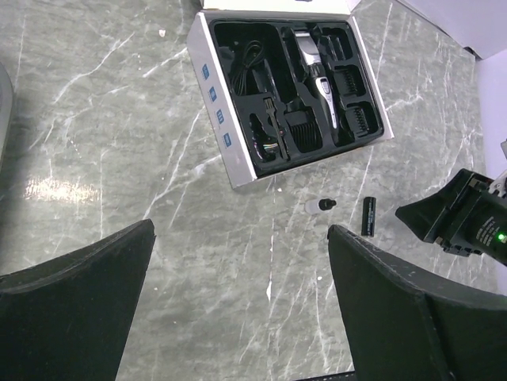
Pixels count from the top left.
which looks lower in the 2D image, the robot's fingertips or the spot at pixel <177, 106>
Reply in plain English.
In the 2D image, the robot's fingertips appear lower than the spot at pixel <177, 106>.
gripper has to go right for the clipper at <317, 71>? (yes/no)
yes
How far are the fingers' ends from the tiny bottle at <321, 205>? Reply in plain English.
The fingertips are 30.0 cm from the tiny bottle at <321, 205>.
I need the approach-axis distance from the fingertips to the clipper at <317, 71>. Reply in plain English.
Close to 34.0 cm.
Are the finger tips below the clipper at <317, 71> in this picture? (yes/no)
Yes.
